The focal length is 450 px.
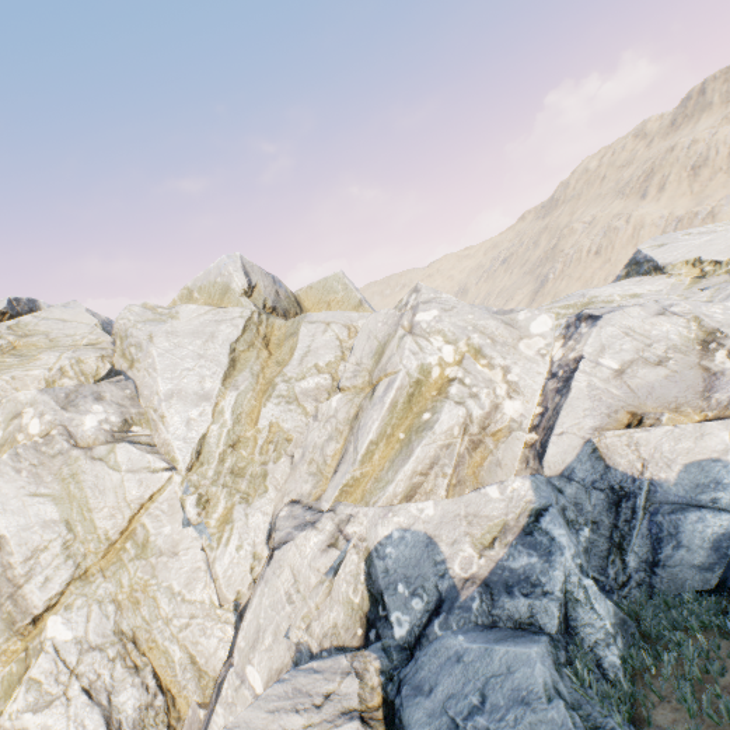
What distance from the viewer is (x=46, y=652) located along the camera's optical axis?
12.7 metres

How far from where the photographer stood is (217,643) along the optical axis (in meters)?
12.8

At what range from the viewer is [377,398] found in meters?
13.0

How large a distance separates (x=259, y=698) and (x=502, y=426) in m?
7.80

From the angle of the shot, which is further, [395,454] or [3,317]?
[3,317]

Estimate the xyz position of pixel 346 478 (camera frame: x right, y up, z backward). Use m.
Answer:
(-0.51, -2.99, -11.93)

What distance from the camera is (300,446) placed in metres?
15.3

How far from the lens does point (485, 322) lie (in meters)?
13.5

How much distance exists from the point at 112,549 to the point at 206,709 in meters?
5.47

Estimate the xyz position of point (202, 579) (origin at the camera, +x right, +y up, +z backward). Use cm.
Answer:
(-493, -645, -1343)

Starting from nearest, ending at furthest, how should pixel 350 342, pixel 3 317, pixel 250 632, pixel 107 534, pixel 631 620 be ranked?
pixel 631 620
pixel 250 632
pixel 107 534
pixel 350 342
pixel 3 317

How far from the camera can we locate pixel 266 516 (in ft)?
46.5

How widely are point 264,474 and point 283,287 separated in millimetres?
11461

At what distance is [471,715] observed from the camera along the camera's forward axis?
656cm

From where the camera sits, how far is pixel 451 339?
44.1ft

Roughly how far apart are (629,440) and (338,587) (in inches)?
284

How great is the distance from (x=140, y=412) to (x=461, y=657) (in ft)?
46.0

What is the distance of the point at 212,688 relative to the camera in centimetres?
1245

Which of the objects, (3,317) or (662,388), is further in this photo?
(3,317)

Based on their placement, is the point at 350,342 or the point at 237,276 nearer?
the point at 350,342

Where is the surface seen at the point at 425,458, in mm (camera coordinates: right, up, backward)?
(1460, -2320, -11301)

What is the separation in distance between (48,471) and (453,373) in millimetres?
14059

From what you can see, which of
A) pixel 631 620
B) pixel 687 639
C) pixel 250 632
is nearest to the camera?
pixel 687 639
